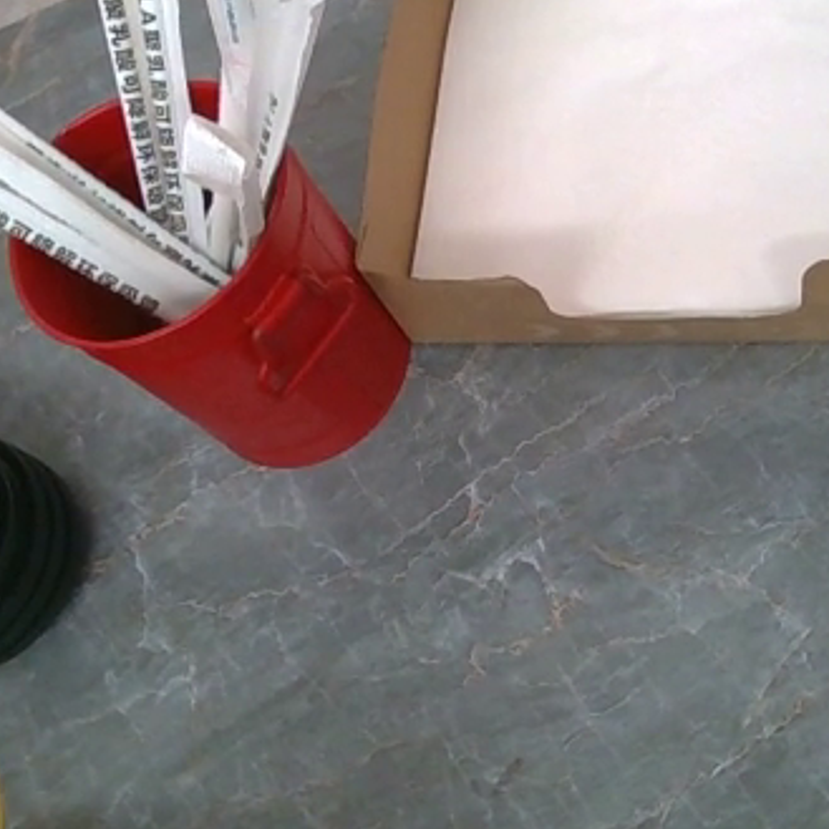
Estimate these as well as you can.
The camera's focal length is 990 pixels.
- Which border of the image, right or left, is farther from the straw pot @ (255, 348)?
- right
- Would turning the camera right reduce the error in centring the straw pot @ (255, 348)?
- no
